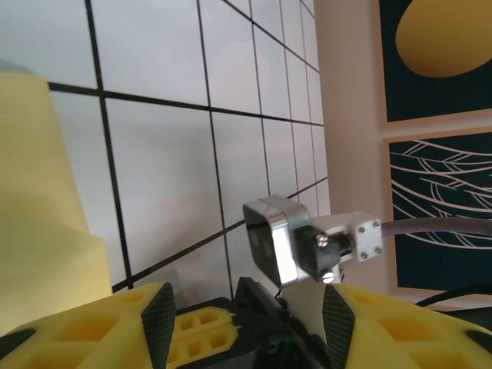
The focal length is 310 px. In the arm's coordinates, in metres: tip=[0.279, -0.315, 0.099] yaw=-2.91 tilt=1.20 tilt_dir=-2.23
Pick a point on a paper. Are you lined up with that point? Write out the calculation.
Paper: at (34, 231)
Going straight down, the gripper lands at: (67, 277)
Offset right in the picture: about -0.016 m
Offset up in the picture: about 0.021 m
Picture right, in the arm's axes = (cos(yaw), sin(yaw)) = (cos(-2.91), sin(-2.91)) = (-0.973, -0.230)
Picture up, in the arm's axes = (-sin(yaw), cos(yaw)) = (0.230, -0.973)
Move = offset right * picture right + offset up * picture up = -0.016 * (-0.973, -0.230) + 0.021 * (0.230, -0.973) = (0.020, -0.017) m
Target = tip + move = (0.279, -0.315) + (0.020, -0.017) = (0.299, -0.332) m
Distance to move = sqrt(0.020^2 + (-0.017)^2) = 0.026 m
Lined up (within 0.02 m)? 0.026 >= 0.02, so no
